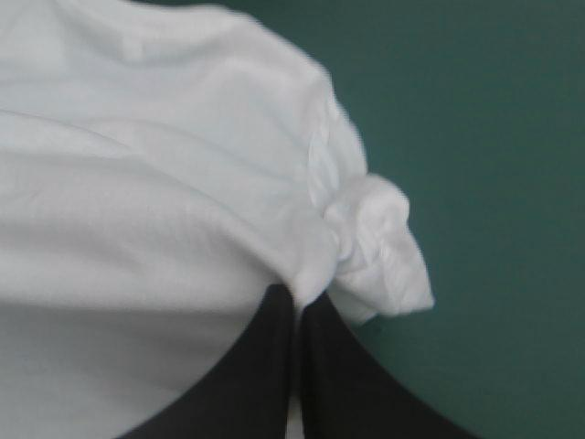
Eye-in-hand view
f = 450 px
Q: what is distance of the spot at (196,400) to the camera
A: 4.8 cm
B: 6.8 cm
A: B
Q: In three-dimensional space, how far apart are the spot at (499,15) and the spot at (537,415)?
A: 28.1 cm
B: 20.1 cm
A: A
Q: Which sits further from the lens, the spot at (499,15) or the spot at (391,419)?
A: the spot at (499,15)
B: the spot at (391,419)
A: A
Q: Is the spot at (577,37) less than 70 cm away from where the picture was taken?
A: Yes
B: No
A: A
Q: Checking: how far is the spot at (560,358) from my camera right now?
A: 14.1 cm
B: 30.5 cm
C: 66.3 cm
D: 143.8 cm
A: B
Q: What's the camera's distance to the spot at (417,366)?
A: 31.2 cm
B: 75.5 cm
C: 48.5 cm
A: A
Q: Find the distance between the spot at (537,415) and the camera.
A: 30.2 cm
B: 16.8 cm
A: A
Q: Give an estimate of the distance between the spot at (560,358) and the spot at (577,37).
A: 189.9 cm
B: 45.9 cm
C: 22.6 cm
D: 93.4 cm
A: C
